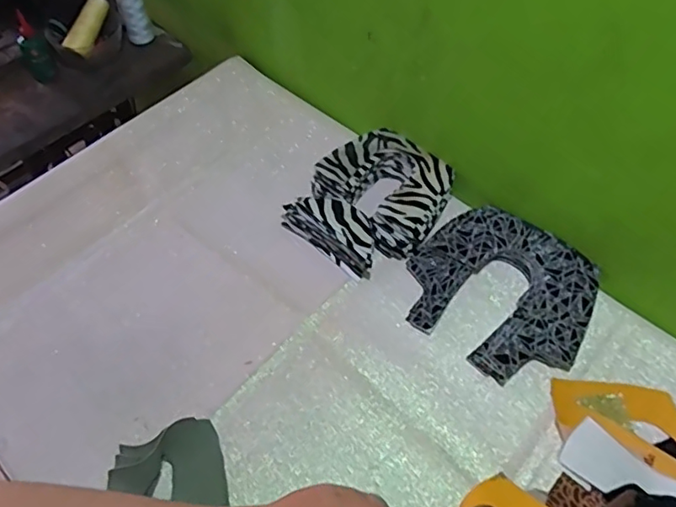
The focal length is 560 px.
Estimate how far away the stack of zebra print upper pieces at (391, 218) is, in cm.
72.9
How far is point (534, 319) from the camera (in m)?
0.63
